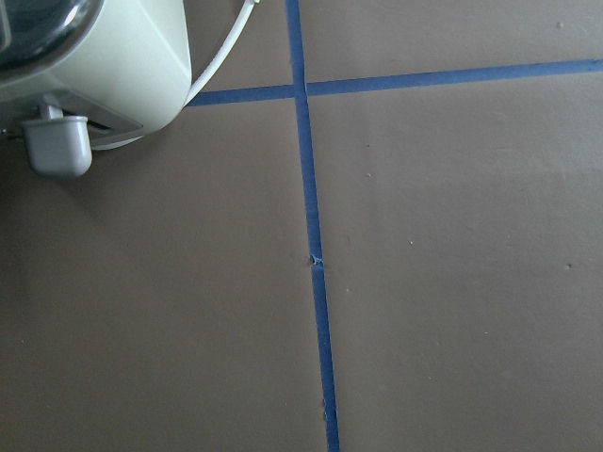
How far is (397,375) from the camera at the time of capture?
0.364 meters

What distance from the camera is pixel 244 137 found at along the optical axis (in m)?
0.340

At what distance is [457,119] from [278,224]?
164mm

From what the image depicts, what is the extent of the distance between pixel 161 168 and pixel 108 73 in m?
0.149

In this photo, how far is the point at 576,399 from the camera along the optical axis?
372mm

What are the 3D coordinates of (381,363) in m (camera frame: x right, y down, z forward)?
(0.065, 0.112, 0.363)

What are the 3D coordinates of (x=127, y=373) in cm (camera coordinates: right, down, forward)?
(-14.1, 11.7, 35.5)

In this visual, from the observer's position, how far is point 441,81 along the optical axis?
34.1cm

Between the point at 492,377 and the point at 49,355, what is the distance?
0.363 metres

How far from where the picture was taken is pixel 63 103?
195 millimetres

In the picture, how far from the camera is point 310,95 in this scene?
33.9cm

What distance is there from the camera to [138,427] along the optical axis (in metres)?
0.360

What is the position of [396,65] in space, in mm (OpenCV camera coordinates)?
(73, -126, 339)

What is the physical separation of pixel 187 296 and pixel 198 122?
13.7cm

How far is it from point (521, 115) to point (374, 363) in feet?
0.762

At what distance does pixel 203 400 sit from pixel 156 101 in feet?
0.784

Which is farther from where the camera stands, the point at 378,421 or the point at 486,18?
the point at 378,421

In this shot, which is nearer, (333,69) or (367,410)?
(333,69)

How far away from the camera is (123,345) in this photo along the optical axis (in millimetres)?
352

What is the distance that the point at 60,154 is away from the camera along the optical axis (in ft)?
0.637
